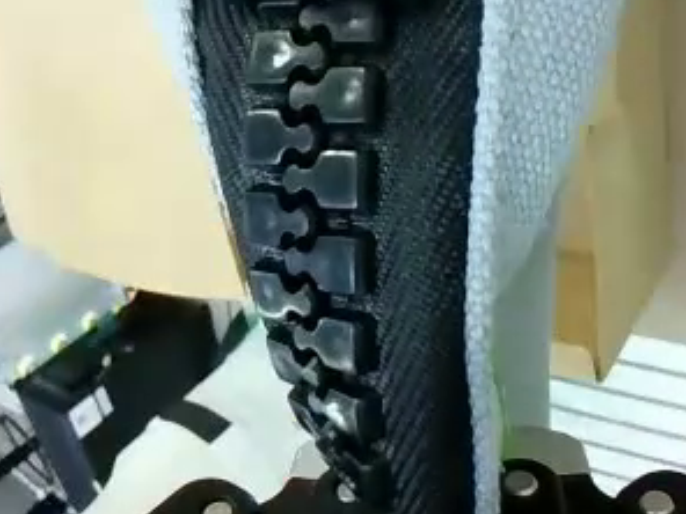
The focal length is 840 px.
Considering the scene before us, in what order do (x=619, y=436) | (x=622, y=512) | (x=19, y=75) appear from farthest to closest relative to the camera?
(x=619, y=436) > (x=19, y=75) > (x=622, y=512)

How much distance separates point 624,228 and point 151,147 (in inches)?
8.63

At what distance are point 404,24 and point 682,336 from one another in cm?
34.6

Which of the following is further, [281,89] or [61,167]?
[61,167]

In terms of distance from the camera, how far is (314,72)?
0.248ft

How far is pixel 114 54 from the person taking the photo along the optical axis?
0.37 metres

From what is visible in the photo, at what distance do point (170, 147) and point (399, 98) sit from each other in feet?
1.05

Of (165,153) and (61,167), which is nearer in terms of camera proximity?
(165,153)

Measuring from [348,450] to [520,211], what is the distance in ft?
0.10

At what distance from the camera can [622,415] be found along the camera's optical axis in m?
0.60

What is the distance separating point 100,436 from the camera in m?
2.06

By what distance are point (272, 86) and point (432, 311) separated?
1.02 inches

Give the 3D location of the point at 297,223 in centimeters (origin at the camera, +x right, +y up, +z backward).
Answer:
(-0.4, 0.3, -7.8)

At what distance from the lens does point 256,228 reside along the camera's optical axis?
80 mm

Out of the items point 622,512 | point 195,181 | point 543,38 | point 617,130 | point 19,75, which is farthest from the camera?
point 19,75

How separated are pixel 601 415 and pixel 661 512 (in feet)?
1.79

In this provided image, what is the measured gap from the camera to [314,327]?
0.08m

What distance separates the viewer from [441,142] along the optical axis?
76mm

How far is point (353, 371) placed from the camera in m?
0.08

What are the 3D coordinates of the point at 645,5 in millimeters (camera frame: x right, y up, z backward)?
(110, 91, -284)

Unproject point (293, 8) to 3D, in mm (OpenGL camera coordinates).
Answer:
(-5, 23, -76)

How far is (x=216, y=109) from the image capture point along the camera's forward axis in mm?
81

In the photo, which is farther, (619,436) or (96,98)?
(619,436)
